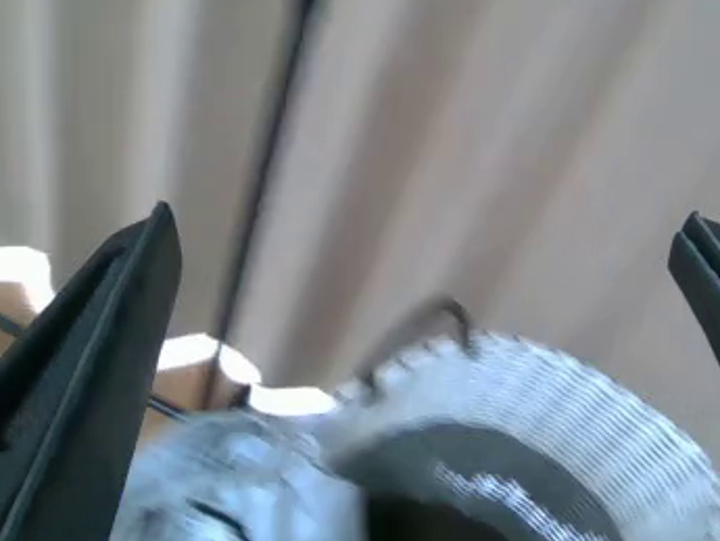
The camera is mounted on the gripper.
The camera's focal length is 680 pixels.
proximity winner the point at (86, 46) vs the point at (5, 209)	The point at (86, 46).
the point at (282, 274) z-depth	38 inches.
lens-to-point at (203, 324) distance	43 inches.
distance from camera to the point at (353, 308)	38 inches.
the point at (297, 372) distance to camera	43 inches.
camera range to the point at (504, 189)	31 inches.
